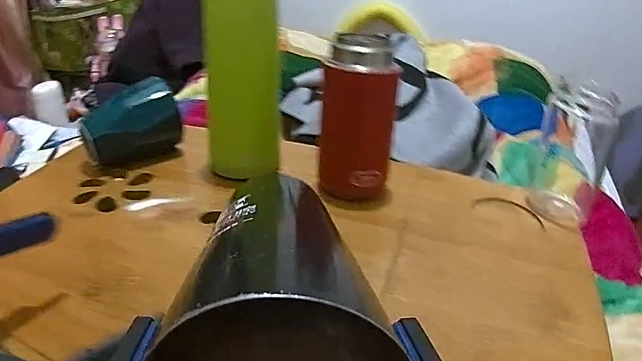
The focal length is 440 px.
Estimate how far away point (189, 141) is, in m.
0.464
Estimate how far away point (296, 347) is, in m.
0.092
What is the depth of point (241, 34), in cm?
32.2
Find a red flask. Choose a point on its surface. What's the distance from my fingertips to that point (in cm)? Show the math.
Where the fingertips would meet: at (274, 339), depth ~ 12.9 cm
Red flask: at (362, 73), depth ~ 30.0 cm
Forward = object depth - fingertip depth = 30.0 - 12.9 = 17.1 cm
Right of the fingertips ~ 6.4 cm
Down from the fingertips ~ -14.0 cm
Total distance = sqrt(forward**2 + right**2 + down**2) = sqrt(17.1**2 + 6.4**2 + (-14.0)**2) = 23.0 cm
